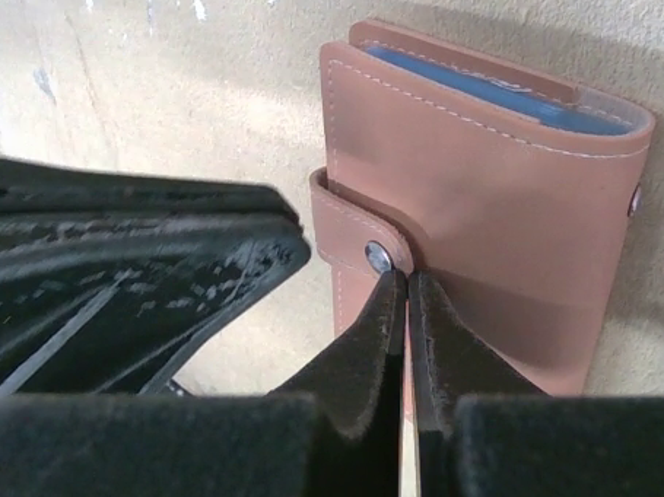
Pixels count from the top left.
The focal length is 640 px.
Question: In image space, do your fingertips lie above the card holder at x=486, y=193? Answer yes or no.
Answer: no

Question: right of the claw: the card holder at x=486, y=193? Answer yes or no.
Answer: yes

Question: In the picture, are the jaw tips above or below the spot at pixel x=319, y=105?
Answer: below

